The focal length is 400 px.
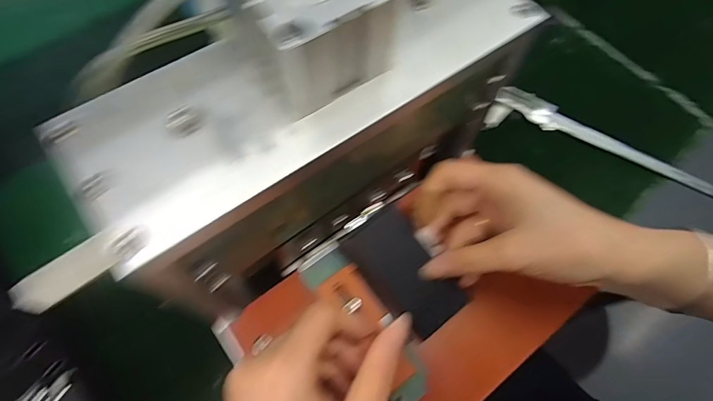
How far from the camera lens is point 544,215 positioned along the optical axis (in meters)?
0.234

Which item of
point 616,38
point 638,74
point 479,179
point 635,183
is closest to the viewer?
point 479,179

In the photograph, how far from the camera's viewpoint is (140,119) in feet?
0.551

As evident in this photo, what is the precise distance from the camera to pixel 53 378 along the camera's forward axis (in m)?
0.292

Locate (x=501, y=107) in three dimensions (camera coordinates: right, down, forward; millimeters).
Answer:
(174, -112, 475)

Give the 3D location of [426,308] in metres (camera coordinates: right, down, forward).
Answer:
(0.047, 0.072, 0.264)

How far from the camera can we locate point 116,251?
14.4 centimetres

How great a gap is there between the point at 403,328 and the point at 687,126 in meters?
0.524

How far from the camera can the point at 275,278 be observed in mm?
271

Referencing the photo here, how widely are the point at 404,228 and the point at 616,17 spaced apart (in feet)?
2.615

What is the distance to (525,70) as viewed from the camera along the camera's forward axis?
57.7 centimetres

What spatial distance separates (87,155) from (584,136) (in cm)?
49.6

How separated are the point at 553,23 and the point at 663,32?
1.130ft

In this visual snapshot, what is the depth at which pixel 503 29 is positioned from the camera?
201 millimetres

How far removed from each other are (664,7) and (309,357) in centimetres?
84.7

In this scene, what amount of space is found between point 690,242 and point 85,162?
318 mm

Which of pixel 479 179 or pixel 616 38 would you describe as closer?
pixel 479 179

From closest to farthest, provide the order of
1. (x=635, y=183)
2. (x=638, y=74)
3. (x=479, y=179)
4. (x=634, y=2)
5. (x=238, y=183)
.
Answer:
1. (x=238, y=183)
2. (x=479, y=179)
3. (x=635, y=183)
4. (x=638, y=74)
5. (x=634, y=2)

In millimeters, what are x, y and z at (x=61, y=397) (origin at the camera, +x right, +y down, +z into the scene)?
(-212, 142, 285)

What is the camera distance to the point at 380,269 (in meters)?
0.272

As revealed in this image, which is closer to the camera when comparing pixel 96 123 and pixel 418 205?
pixel 96 123

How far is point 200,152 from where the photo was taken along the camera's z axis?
0.163 m
